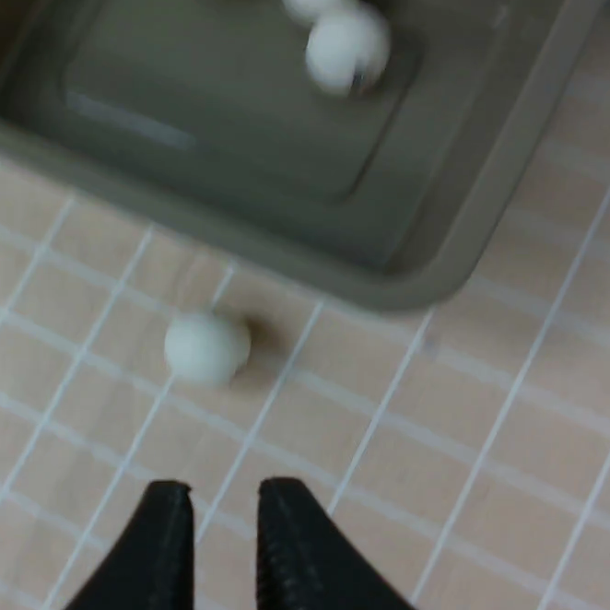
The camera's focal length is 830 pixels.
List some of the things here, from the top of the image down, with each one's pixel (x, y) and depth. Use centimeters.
1. white ball: [348, 48], 40.0 cm
2. white ball: [206, 346], 36.9 cm

